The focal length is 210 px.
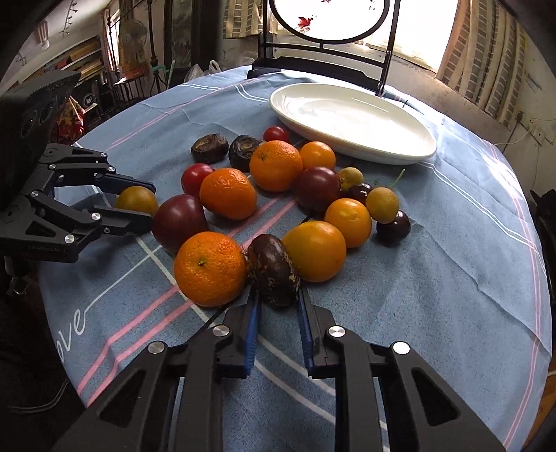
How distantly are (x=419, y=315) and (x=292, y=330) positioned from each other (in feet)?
0.303

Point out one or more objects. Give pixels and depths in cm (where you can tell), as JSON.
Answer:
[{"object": "dimpled mandarin", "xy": [209, 268], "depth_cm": 10.7}, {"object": "dark brown water chestnut", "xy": [274, 269]}, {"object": "smooth yellow-orange fruit", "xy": [315, 251], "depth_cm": 11.8}]

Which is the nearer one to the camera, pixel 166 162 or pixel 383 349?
pixel 383 349

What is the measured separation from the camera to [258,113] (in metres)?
0.285

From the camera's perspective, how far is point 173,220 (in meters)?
0.124

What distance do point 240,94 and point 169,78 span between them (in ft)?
5.442

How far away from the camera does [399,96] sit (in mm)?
445

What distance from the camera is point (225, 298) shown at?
112 millimetres

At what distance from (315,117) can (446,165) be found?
8.94 inches

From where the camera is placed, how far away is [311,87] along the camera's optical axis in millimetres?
320

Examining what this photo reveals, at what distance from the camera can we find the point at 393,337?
113mm

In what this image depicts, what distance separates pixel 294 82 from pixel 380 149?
38.2cm

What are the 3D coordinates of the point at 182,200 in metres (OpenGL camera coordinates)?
(-0.064, 0.024, -0.130)

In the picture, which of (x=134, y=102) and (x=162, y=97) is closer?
(x=162, y=97)

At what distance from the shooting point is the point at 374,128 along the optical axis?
283 mm

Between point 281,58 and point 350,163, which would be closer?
point 350,163

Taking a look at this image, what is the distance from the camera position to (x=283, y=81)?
41.0 cm

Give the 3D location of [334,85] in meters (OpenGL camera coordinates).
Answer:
(0.106, 0.292, -0.329)
